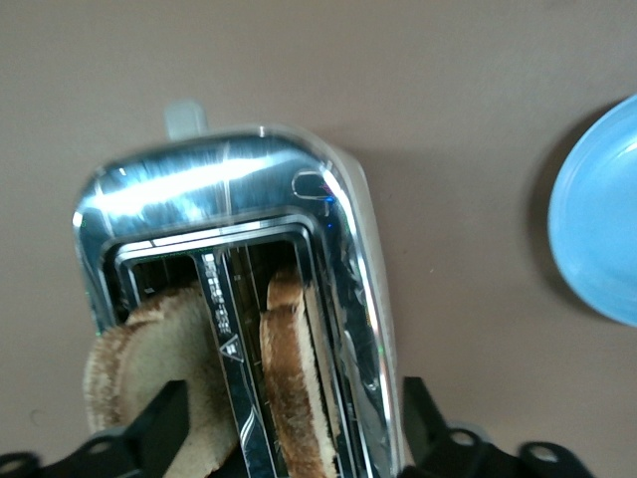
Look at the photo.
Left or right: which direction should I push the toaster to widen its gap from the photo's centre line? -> Left.
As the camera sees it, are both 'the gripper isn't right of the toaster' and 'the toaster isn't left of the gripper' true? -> No.
